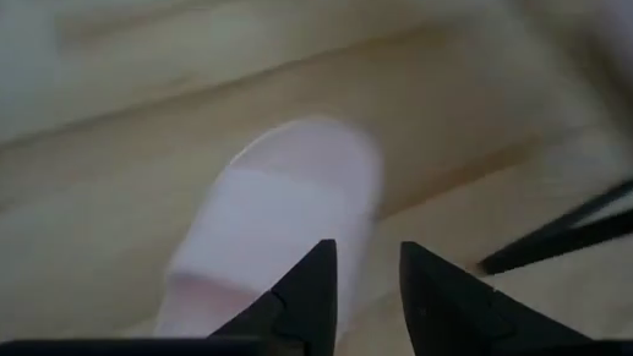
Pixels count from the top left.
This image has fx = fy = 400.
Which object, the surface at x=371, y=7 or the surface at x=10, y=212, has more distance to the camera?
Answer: The surface at x=371, y=7.
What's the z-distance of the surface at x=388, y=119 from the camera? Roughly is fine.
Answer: 30 centimetres.
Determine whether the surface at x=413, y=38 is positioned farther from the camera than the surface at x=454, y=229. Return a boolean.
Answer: True
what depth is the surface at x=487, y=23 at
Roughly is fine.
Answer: 35 centimetres.
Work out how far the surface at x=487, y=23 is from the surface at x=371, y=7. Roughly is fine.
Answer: 11 centimetres.
